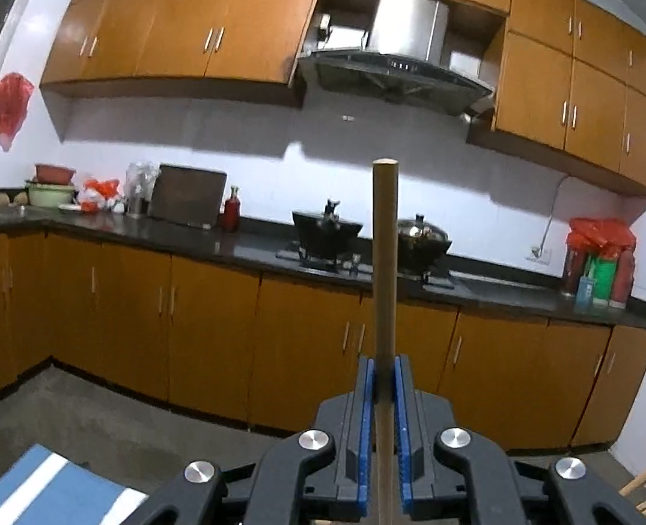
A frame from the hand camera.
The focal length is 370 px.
[request] Which of the two, the point at (361,332) or the point at (115,509), is further from the camera?
[reply] the point at (361,332)
[request] distance from camera to the point at (522,39)?
[reply] ~4 feet
[request] What's the distance from my viewpoint to the point at (569,321)?
[reply] ~4 feet
